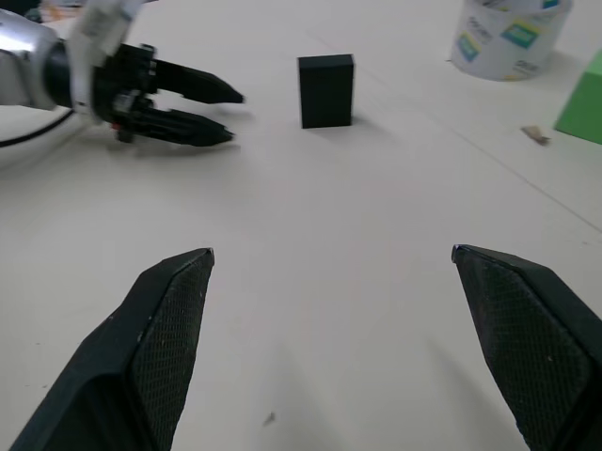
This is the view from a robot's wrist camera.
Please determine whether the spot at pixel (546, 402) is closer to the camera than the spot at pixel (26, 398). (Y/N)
Y
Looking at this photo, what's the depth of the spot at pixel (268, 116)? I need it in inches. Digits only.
13.4
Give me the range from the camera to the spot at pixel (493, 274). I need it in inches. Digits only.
3.3
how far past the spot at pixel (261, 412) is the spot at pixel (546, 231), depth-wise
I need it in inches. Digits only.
2.7
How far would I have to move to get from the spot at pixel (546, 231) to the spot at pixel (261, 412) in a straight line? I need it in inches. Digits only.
8.1
